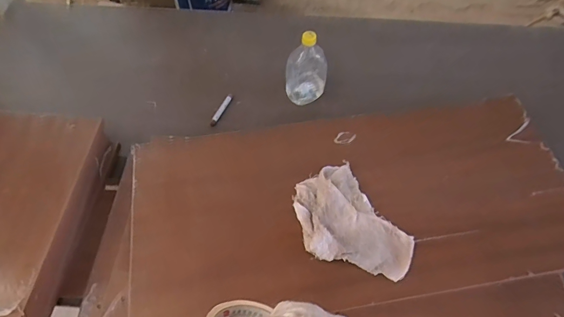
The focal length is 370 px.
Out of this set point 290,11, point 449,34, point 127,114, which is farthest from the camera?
point 290,11

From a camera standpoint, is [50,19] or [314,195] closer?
[314,195]

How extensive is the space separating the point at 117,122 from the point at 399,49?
781 millimetres

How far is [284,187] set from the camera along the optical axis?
0.72 m

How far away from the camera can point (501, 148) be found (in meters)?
0.77

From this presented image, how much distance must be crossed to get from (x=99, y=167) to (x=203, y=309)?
1.222 ft

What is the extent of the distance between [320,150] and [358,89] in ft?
1.24

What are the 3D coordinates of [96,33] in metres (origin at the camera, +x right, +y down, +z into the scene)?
(-0.532, -0.359, 1.073)

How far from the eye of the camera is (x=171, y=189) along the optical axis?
0.73 meters

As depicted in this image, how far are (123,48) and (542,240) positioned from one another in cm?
110.2

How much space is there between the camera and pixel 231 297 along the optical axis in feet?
2.14

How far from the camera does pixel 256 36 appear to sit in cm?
103.6

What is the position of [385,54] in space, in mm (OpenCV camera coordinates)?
(298, -301, 1077)

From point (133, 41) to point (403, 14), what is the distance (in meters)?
1.35

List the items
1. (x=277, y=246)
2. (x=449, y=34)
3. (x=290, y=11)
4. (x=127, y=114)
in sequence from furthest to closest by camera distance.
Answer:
1. (x=290, y=11)
2. (x=449, y=34)
3. (x=127, y=114)
4. (x=277, y=246)

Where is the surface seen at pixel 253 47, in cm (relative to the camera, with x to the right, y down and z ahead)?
(-7.7, -30.4, 101.8)

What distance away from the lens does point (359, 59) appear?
1077 mm

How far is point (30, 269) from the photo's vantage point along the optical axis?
0.64 m

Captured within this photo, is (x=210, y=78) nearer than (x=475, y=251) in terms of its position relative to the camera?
No

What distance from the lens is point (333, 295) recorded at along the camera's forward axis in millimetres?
634

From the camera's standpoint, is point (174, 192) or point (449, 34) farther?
point (449, 34)

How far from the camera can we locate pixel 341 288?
2.081 ft

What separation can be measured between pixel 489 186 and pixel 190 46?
0.83 metres
